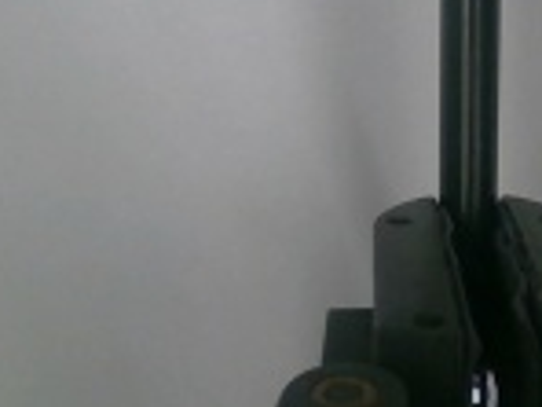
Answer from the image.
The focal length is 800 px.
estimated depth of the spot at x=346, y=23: 0.13 meters
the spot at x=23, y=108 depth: 0.14 meters
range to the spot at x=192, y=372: 0.15 meters
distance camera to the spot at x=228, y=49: 0.14 meters
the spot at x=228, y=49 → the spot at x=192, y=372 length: 0.06 meters
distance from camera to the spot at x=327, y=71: 0.14 meters
